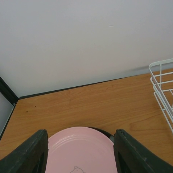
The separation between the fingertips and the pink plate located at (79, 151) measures 0.245 metres.
